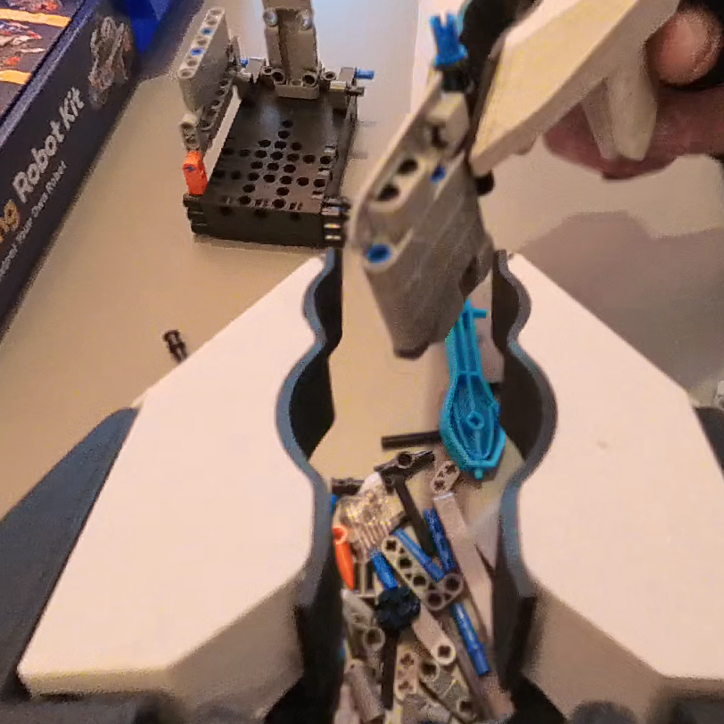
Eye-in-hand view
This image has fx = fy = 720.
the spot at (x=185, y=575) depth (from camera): 74 millimeters.
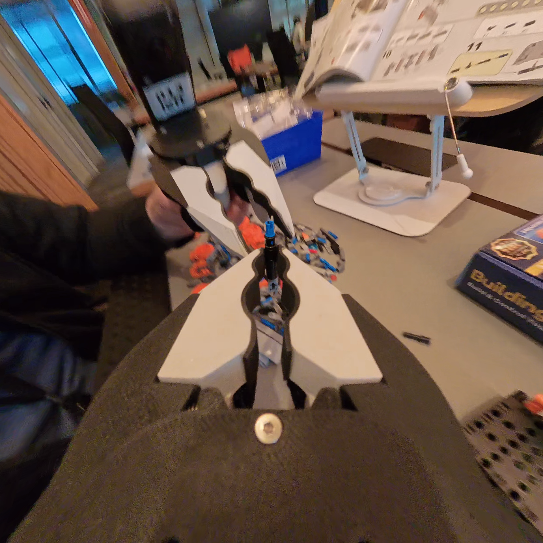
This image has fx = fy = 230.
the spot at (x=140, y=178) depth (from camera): 761 millimeters.
